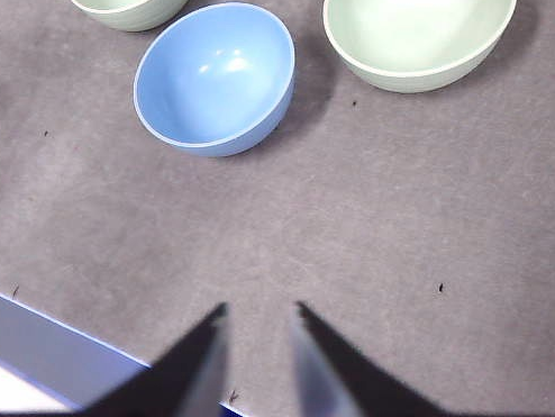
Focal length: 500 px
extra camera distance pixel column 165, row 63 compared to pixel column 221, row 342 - 330 mm.
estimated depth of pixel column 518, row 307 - 333 mm.
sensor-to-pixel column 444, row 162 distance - 383 mm.
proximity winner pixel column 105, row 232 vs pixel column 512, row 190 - Pixel column 512, row 190.
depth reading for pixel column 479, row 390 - 320 mm.
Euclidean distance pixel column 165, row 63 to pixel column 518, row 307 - 336 mm.
